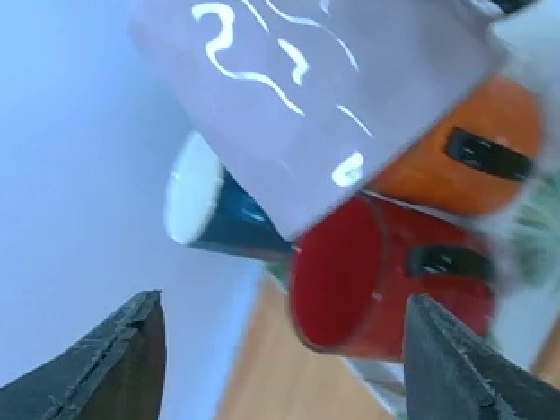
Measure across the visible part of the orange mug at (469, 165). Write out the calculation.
True size ≈ 8.3 cm
Edge pixels: (424, 205), (538, 106)
Size in the image = √((538 − 424)² + (205 − 106)²) = 151 px
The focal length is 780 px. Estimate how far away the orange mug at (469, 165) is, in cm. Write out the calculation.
Distance from the camera = focal length × true size / size in the image = 780 × 8.3 / 151 = 42.9 cm
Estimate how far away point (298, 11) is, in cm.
20.4
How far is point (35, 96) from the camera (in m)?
0.575
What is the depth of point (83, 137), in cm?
59.9
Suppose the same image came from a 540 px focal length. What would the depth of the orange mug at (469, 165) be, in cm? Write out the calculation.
Distance from the camera = focal length × true size / size in the image = 540 × 8.3 / 151 = 29.7 cm
